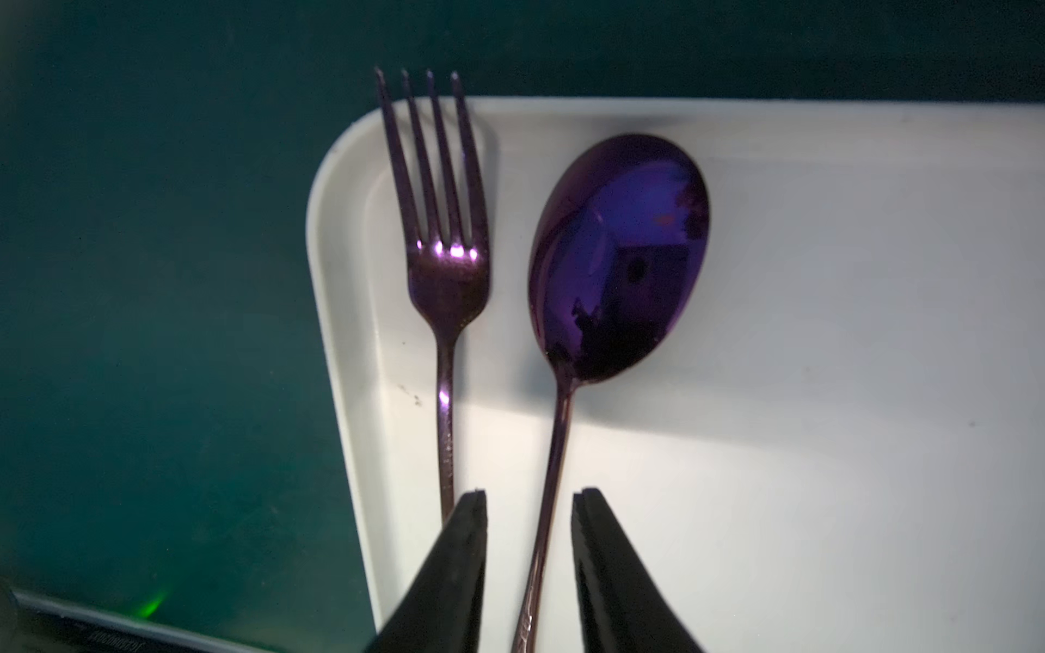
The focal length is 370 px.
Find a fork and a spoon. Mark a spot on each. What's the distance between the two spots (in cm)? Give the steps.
Fork: at (448, 264), depth ≈ 10.0 cm
Spoon: at (622, 229), depth ≈ 8.0 cm
Gap in the image plane ≈ 4.2 cm
Depth gap = 10.0 - 8.0 = 2.0 cm
Total distance = √(gap in the image plane² + depth gap²) = √(4.2² + 2.0²) = 4.7 cm
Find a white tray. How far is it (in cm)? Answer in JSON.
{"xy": [811, 456], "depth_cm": 11.0}
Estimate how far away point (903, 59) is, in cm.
7.8
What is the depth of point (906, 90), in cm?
7.9
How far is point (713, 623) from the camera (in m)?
0.14
